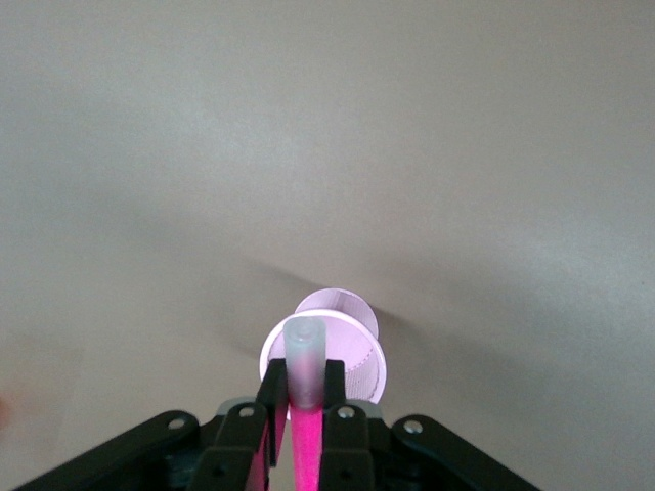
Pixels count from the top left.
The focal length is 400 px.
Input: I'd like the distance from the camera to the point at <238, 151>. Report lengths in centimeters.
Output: Its depth is about 36.5 centimeters.
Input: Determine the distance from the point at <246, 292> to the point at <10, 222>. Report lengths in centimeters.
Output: roughly 25.2 centimeters
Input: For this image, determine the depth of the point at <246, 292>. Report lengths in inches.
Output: It's 14.9 inches away.
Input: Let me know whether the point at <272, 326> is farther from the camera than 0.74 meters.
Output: no
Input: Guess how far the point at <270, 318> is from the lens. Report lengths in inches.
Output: The camera is 14.9 inches from the point at <270, 318>.
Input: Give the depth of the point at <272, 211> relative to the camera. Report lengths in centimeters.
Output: Maybe 36.7 centimeters.
